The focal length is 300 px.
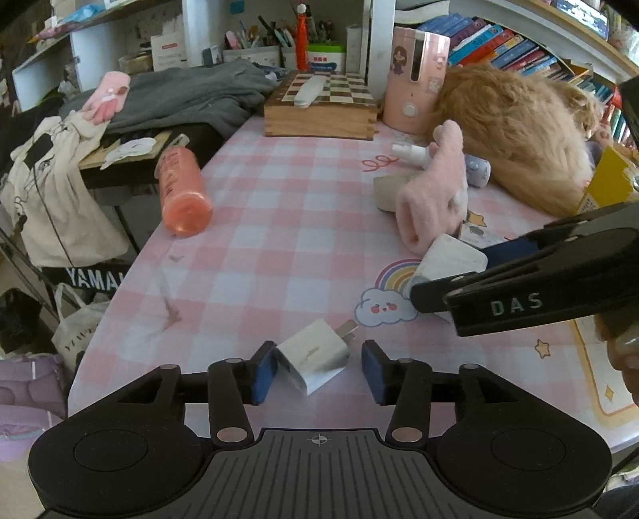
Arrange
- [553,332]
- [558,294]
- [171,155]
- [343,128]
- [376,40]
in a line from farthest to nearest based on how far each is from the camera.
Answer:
[376,40]
[343,128]
[171,155]
[553,332]
[558,294]

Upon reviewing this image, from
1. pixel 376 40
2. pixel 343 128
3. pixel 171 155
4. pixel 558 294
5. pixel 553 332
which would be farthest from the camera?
pixel 376 40

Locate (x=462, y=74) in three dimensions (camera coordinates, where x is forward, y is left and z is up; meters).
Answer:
(0.323, -0.202, 0.288)

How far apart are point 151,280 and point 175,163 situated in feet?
0.37

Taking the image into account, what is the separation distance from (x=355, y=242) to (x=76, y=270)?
0.92 meters

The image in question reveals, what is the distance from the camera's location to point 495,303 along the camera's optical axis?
3.94 inches

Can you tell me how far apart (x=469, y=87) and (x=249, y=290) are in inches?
14.82

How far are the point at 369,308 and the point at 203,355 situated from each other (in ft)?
0.35

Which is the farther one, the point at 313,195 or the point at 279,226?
the point at 313,195

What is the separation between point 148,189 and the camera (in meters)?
0.78

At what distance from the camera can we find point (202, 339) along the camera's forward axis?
170 millimetres

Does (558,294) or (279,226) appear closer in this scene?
(558,294)

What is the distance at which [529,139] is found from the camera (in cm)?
26.5

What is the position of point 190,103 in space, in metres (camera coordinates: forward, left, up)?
(0.352, 0.191, 0.249)

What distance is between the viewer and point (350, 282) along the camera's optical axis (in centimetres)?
20.3

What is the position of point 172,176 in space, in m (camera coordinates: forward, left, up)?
(0.222, 0.126, 0.084)

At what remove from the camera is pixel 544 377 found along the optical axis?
0.501ft

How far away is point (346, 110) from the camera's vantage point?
0.33 metres

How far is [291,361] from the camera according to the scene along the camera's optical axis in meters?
0.13

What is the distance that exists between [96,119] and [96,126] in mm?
18

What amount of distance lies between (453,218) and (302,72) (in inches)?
17.94

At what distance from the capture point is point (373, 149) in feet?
1.12

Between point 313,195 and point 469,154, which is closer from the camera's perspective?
point 313,195
